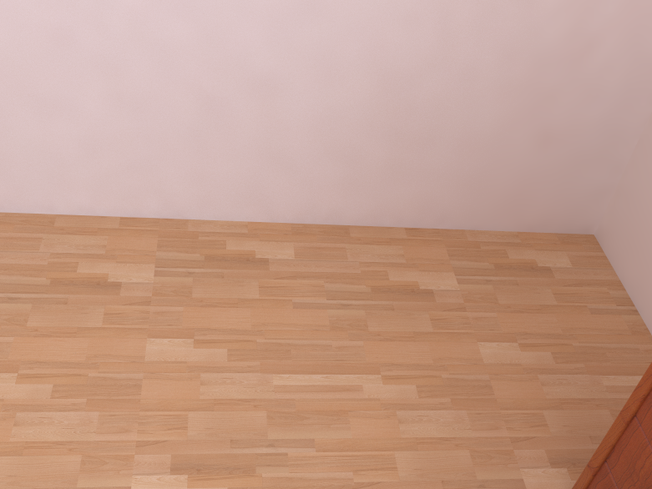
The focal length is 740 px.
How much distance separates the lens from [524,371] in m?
1.81

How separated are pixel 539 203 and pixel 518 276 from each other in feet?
0.82

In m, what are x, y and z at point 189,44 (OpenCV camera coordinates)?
(-0.32, -0.47, 1.76)

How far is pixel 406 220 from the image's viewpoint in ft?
7.13

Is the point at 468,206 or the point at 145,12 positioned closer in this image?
the point at 145,12

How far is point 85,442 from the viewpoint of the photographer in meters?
1.50

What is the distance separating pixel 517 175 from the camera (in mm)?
2106

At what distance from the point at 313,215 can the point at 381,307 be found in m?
0.37

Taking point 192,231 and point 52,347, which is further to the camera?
point 192,231

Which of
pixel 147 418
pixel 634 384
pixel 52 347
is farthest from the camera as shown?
pixel 634 384

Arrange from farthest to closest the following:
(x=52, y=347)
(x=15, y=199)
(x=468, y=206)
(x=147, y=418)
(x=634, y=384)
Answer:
(x=468, y=206), (x=15, y=199), (x=634, y=384), (x=52, y=347), (x=147, y=418)

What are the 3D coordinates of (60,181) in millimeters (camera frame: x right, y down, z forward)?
(-703, -167, 1968)

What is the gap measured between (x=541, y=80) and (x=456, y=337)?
70 centimetres

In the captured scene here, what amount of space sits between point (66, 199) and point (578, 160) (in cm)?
142

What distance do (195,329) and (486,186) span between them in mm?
922

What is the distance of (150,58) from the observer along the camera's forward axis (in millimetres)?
1769

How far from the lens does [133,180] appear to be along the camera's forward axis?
6.52ft

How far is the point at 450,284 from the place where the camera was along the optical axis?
202 cm

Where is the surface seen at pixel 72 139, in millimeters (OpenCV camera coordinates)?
(-644, -266, 1890)

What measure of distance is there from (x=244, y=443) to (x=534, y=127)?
1.14 metres

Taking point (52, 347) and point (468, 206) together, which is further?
point (468, 206)

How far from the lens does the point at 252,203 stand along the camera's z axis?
2077mm

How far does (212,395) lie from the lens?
163 cm
